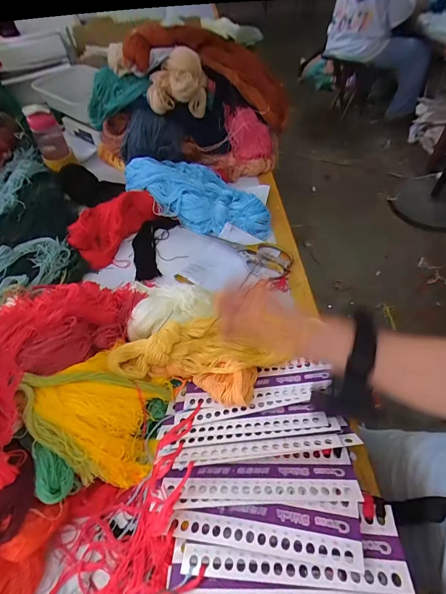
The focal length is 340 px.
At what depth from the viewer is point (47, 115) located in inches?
34.57

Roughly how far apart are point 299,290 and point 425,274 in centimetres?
125.2

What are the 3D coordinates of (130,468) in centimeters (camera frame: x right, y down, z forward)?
(-13.5, 25.1, 49.5)

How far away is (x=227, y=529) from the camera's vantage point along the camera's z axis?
40.0 centimetres

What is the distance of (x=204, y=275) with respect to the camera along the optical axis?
0.727 metres

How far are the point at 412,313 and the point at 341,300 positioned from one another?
0.316 meters

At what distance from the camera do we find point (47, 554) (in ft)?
1.451

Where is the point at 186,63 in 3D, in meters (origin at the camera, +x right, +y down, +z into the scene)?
(-0.097, -0.619, 0.896)

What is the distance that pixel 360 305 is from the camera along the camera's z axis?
155.1cm

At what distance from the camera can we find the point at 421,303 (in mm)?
1558

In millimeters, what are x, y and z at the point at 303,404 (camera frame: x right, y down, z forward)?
(118, 158, 497)

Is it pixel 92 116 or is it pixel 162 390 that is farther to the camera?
pixel 92 116

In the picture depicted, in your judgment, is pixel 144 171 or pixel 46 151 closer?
pixel 144 171

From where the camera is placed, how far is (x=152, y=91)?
85.2 centimetres

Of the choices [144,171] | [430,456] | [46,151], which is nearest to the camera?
[430,456]

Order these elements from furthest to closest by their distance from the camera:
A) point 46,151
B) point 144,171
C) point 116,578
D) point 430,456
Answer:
point 46,151 > point 144,171 > point 430,456 > point 116,578

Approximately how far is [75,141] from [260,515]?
1.234m

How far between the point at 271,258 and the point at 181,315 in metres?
0.268

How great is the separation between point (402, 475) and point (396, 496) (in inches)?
1.19

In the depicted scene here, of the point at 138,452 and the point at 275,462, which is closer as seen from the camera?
the point at 275,462

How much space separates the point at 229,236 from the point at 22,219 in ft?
1.598

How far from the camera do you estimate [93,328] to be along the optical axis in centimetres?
57.8

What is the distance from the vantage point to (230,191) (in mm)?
880
